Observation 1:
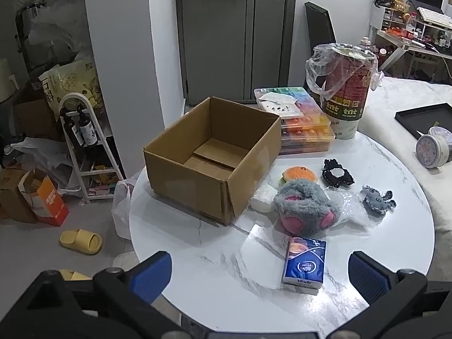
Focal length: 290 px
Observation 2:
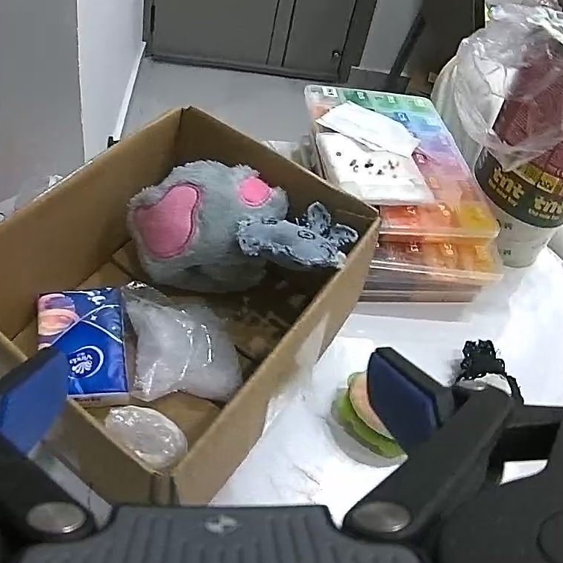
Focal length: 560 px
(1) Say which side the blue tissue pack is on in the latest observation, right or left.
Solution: Left
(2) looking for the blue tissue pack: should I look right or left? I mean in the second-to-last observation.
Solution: Right
